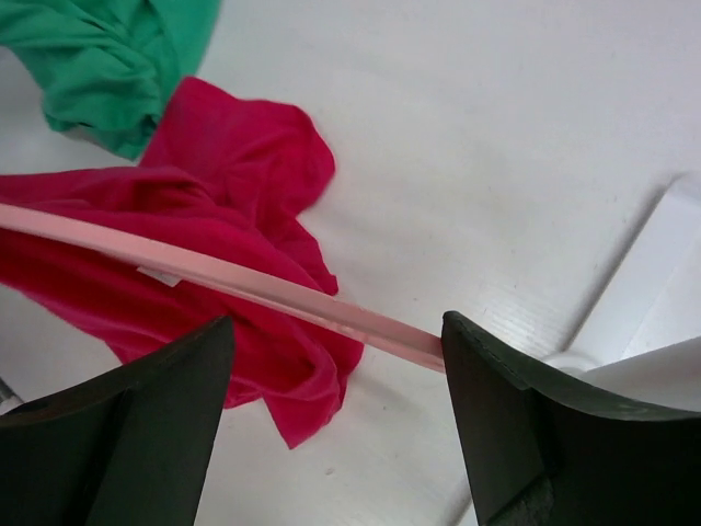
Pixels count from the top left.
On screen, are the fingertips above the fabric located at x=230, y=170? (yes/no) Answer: No.
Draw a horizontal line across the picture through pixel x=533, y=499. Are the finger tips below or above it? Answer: In the picture, the finger tips are above pixel x=533, y=499.
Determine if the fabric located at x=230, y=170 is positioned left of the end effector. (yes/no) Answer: yes
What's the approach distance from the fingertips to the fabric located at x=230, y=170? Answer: The fabric located at x=230, y=170: 9.2 in.
